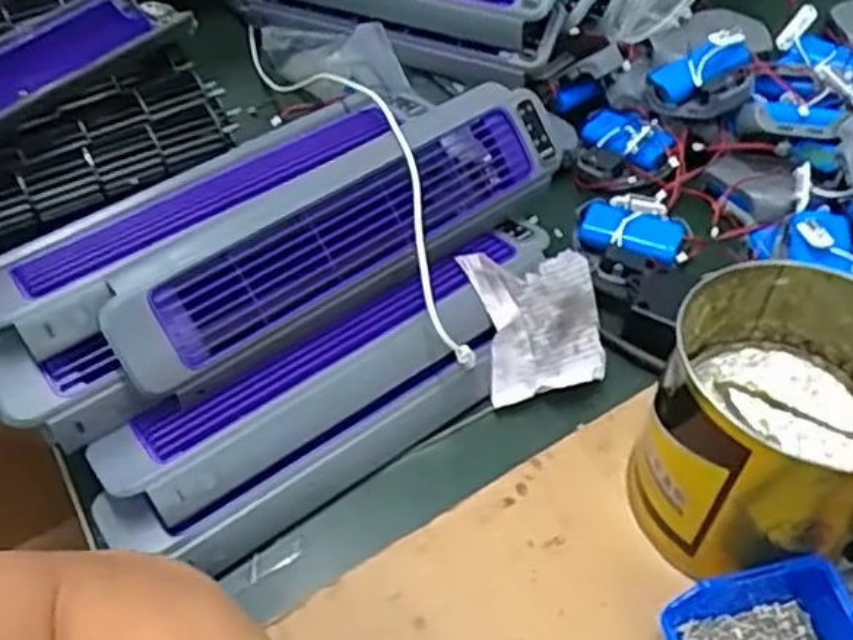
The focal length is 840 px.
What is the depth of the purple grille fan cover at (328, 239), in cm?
49.6
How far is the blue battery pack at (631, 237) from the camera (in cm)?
58.5
